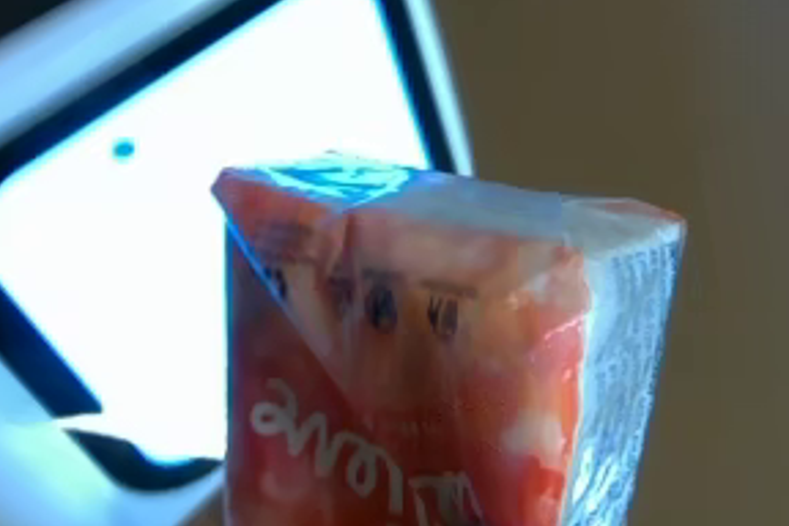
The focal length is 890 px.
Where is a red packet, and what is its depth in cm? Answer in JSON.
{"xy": [453, 299], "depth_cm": 8.6}
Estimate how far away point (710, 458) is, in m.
0.32
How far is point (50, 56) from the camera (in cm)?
11.7
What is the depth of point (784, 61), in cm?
20.6
